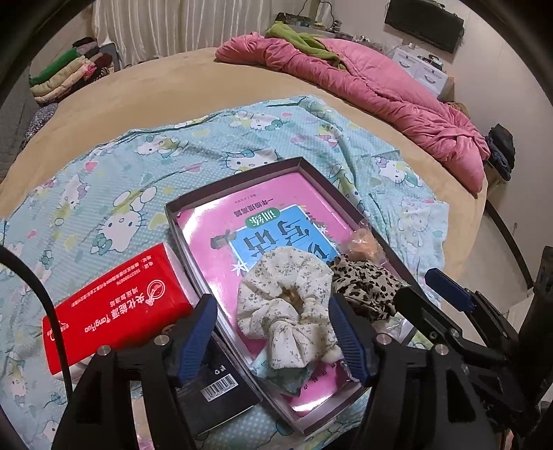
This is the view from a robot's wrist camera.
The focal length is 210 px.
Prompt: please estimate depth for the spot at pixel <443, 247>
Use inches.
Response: Approximately 12.3 in.

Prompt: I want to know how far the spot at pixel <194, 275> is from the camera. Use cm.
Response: 22.9 cm or so.

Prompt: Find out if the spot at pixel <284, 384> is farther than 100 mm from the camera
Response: yes

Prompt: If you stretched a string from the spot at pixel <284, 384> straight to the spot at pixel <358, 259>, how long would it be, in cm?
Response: Estimated: 15.9 cm.

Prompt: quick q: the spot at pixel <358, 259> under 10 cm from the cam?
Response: no

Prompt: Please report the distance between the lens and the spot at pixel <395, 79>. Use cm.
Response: Roughly 55.7 cm from the viewpoint.

